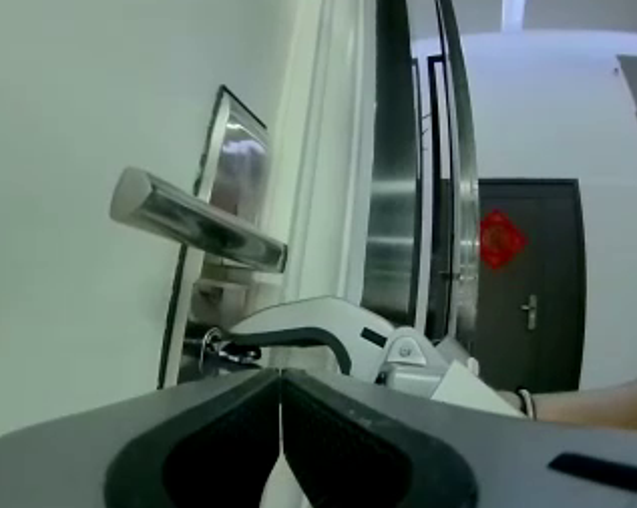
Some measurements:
Q1. Compute the depth of the handle at (199, 221) in camera coordinates.
A: 0.119 metres
B: 0.061 metres
A1. A

Q2. The point at (183, 211) and the point at (177, 284): which is further from the camera?
A: the point at (177, 284)
B: the point at (183, 211)
A2. A

Q3. Would you say the point at (543, 288) lies more than 0.9 metres from where the camera is?
A: Yes
B: No
A3. A

Q4. I wonder if the point at (5, 262) is further away from the camera than the point at (495, 75).
A: No
B: Yes
A4. A

Q5. So how far is the handle at (199, 221) from the point at (495, 75)?
A: 14.846 metres
B: 32.042 metres
C: 3.187 metres
D: 6.879 metres
A5. C

Q6. In the actual world, the point at (501, 245) is how far from the point at (183, 211)?
A: 25.999 metres
B: 12.017 metres
C: 5.554 metres
D: 2.567 metres
A6. D

Q7. What's the z-distance of the point at (115, 157) from the camera?
A: 0.141 metres
B: 0.033 metres
C: 0.068 metres
A7. A

